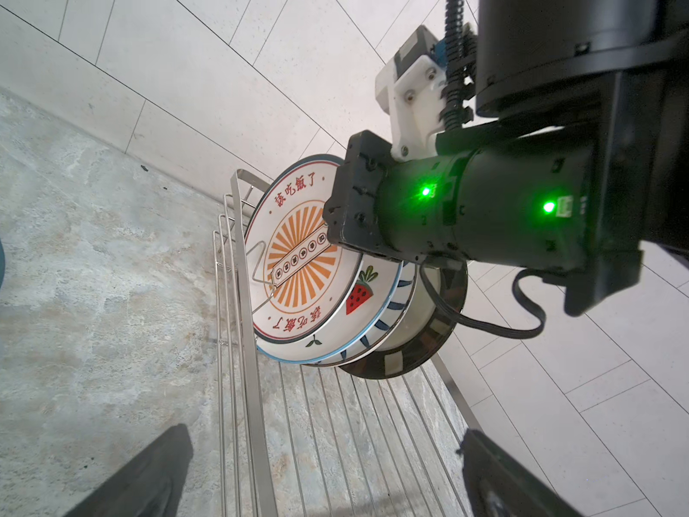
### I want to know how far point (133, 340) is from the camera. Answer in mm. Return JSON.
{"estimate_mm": 242}

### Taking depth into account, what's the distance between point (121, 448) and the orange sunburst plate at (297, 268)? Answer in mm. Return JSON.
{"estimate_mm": 194}

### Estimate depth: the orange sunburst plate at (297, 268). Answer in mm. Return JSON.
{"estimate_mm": 300}

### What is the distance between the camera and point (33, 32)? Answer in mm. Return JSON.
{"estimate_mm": 330}

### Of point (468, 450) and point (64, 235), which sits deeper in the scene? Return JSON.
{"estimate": "point (64, 235)"}

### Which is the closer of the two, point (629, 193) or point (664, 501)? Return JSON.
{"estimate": "point (629, 193)"}

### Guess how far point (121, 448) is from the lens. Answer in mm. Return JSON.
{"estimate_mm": 188}

